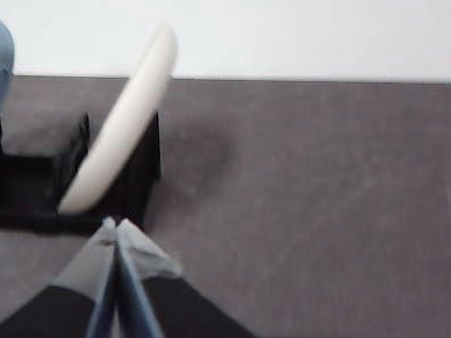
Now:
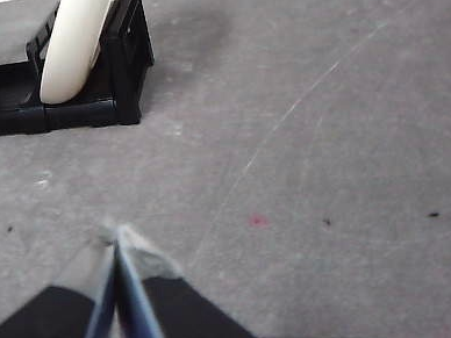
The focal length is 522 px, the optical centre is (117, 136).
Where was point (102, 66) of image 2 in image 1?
[118, 186]
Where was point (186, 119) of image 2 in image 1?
[185, 247]
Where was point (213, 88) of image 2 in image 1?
[212, 219]
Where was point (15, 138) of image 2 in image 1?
[25, 236]
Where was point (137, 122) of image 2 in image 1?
hidden
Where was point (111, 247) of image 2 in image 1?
on the gripper
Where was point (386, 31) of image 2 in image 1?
[372, 192]
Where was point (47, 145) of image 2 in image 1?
[54, 250]
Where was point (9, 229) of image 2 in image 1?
out of view
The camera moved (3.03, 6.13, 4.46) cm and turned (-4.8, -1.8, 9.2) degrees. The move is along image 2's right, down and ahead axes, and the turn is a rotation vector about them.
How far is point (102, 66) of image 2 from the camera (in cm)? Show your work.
Match in image 1: (118, 186)
Lens distortion: small
Corrected for the turn = (118, 186) rotated by (4.8, 1.8, -9.2) degrees = (139, 140)
Disparity in y = 140 - 66 = 74 px
Pixels from centre = 140 - 136 = 4 px
Depth = (focal length * move down - pixels from centre * move ahead) / disparity = (522 * 6.13 - 4 * 4.46) / 74 = (3199.86 - 17.84) / 74 = 3182.02 / 74 = 43.0 cm
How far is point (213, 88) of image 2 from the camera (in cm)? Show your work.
Match in image 1: (212, 219)
Lens distortion: small
Corrected for the turn = (212, 219) rotated by (4.8, 1.8, -9.2) degrees = (237, 158)
Disparity in y = 158 - 88 = 70 px
Pixels from centre = 158 - 136 = 22 px
Depth = (focal length * move down - pixels from centre * move ahead) / disparity = (522 * 6.13 - 22 * 4.46) / 70 = (3199.86 - 98.12) / 70 = 3101.74 / 70 = 44.3 cm
